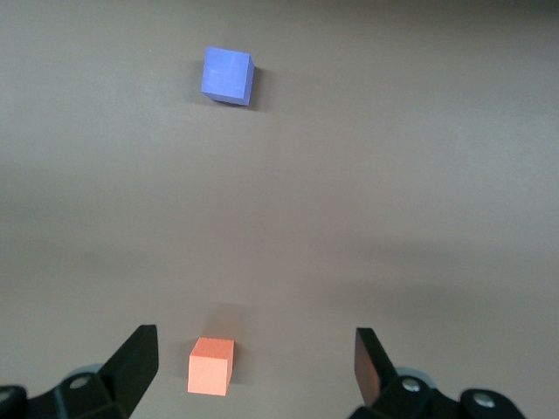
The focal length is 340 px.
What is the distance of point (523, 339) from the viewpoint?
56.7 cm

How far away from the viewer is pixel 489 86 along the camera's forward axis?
1.665 ft

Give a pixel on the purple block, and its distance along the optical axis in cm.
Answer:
[228, 76], 45.8 cm

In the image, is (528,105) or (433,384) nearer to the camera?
(528,105)

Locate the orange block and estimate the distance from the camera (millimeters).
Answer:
[211, 365], 524 millimeters

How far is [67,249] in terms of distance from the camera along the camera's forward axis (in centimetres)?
55.8

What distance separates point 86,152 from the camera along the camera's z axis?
533 millimetres

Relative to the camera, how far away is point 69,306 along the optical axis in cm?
57.3

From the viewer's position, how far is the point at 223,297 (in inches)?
22.29

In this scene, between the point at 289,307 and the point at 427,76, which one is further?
the point at 289,307

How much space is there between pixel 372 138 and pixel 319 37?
0.171 metres

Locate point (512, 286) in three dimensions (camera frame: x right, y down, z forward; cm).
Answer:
(38.1, 12.6, 55.4)

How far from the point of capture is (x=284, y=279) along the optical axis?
22.02 inches

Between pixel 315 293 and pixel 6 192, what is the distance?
1.744 feet

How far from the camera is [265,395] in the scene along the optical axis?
1.946 feet

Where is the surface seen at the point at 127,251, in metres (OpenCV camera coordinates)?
(-0.256, 0.068, 0.557)

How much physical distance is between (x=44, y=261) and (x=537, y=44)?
84.9 centimetres

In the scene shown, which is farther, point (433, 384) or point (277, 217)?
point (433, 384)

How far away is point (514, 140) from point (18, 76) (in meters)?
0.773
